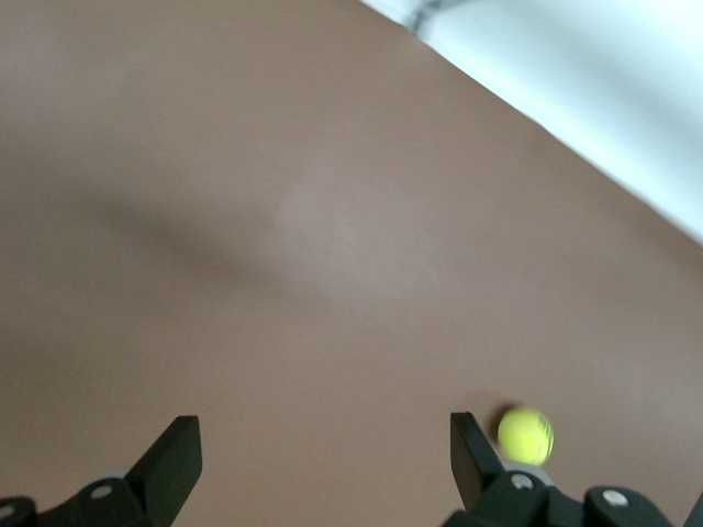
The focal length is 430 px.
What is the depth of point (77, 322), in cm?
46.7
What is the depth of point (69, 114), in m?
0.442
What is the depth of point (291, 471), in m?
0.529
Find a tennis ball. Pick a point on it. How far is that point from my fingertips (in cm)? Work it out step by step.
Where the fingertips would meet: at (325, 419), depth ≈ 16.4 cm
Tennis ball: at (525, 434), depth ≈ 52.3 cm
Ahead = object depth − fingertip depth = 52.3 − 16.4 = 35.9 cm
Right of the fingertips ≈ 22.3 cm
Down from the fingertips ≈ 15.0 cm
Straight-line distance = √(ahead² + right² + down²) = √(35.9² + 22.3² + 15.0²) = 44.8 cm
